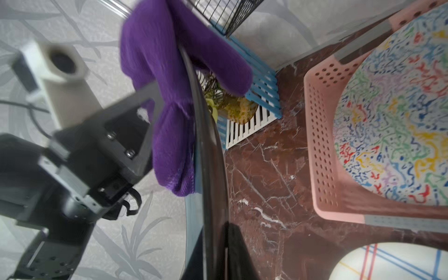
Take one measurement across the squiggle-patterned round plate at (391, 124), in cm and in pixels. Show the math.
Real size ≈ 24.9 cm
Edge pixels: (390, 36), (390, 199)
Apparent size = 199 − 36 = 163 px
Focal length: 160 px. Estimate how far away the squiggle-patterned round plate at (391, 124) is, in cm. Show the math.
Distance = focal length × real size / apparent size = 160 × 24.9 / 163 = 24.4 cm
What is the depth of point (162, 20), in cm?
9.6
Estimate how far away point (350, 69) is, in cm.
33.4
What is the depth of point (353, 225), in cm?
27.7
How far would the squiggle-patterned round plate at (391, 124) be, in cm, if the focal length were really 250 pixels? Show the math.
Distance = focal length × real size / apparent size = 250 × 24.9 / 163 = 38.2 cm
